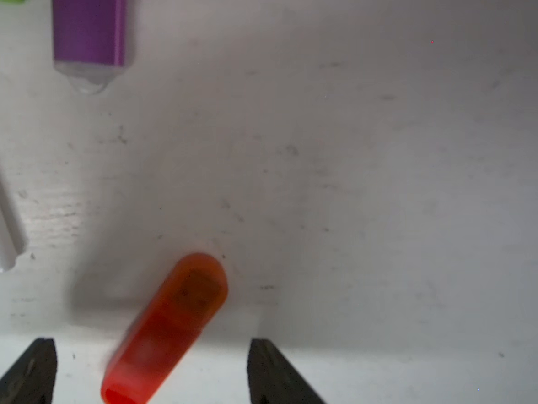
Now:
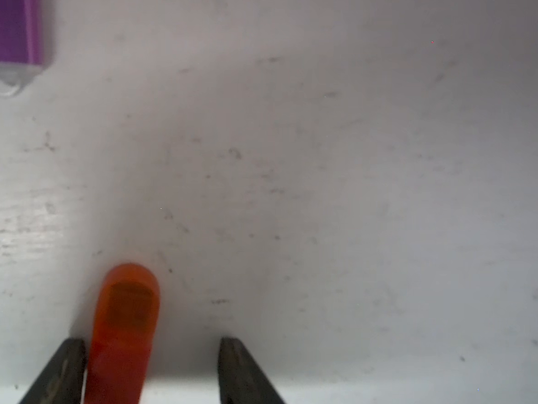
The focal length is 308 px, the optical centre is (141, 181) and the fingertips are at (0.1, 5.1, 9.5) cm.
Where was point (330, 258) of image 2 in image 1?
[375, 251]
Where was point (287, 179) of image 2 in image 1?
[339, 175]
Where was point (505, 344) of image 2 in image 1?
out of view
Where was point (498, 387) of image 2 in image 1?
[535, 386]
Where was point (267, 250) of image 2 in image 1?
[316, 241]
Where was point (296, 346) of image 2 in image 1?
[337, 333]
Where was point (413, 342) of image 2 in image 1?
[451, 336]
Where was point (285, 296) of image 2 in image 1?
[330, 285]
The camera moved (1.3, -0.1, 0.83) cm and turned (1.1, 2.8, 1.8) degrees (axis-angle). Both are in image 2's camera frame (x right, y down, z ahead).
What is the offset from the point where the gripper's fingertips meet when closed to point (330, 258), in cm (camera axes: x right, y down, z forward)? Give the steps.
Match in image 1: (375, 251)
Lens distortion: small
With the camera's turn undone = (375, 251) rotated by (-1.1, -2.8, -1.8) degrees = (355, 248)
Parallax in x = 355 − 330 = 25 px
Pixels from centre = 355 − 141 = 214 px
Depth = (focal length × move right − pixels from centre × move ahead) / parallax = (308 × 1.3 − 214 × 0.83) / 25 = (400.4 − 177.62) / 25 = 222.78 / 25 = 8.9 cm
Right of the camera = (x − centre x) × depth / focal length = (330 − 141) × 8.9 / 308 = 5.5 cm
Down from the camera = (y − centre y) × depth / focal length = (258 − 181) × 8.9 / 308 = 2.2 cm
From the fingertips = (right, down, depth) − fingertips = (5.5, 2.2, 8.9) − (0.1, 5.1, 9.5) = (5.4, -2.9, -0.6) cm
Would the fingertips close on that exact spot? no
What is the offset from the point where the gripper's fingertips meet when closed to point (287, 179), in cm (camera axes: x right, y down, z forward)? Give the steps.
Match in image 1: (339, 175)
Lens distortion: small
With the camera's turn undone = (339, 175) rotated by (-1.1, -2.8, -1.8) degrees = (318, 175)
Parallax in x = 318 − 287 = 31 px
Pixels from centre = 318 − 141 = 177 px
Depth = (focal length × move right − pixels from centre × move ahead) / parallax = (308 × 1.3 − 177 × 0.83) / 31 = (400.4 − 146.91) / 31 = 253.49 / 31 = 8.2 cm
Right of the camera = (x − centre x) × depth / focal length = (287 − 141) × 8.2 / 308 = 3.9 cm
Down from the camera = (y − centre y) × depth / focal length = (179 − 181) × 8.2 / 308 = -0.1 cm
From the fingertips = (right, down, depth) − fingertips = (3.9, -0.1, 8.2) − (0.1, 5.1, 9.5) = (3.8, -5.2, -1.3) cm
Would the fingertips close on that exact spot? no
